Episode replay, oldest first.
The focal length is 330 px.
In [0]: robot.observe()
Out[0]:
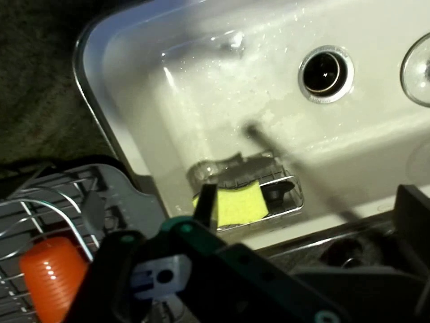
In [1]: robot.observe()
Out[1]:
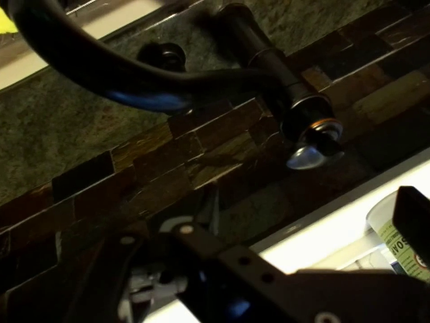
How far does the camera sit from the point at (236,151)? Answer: Around 43.7 centimeters
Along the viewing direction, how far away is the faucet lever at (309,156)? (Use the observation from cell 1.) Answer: Around 29.6 centimeters
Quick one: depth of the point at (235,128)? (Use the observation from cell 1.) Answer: Around 45.9 centimeters
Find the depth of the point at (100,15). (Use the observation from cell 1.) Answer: Around 42.6 centimeters
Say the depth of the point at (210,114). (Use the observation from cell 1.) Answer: Around 49.1 centimeters
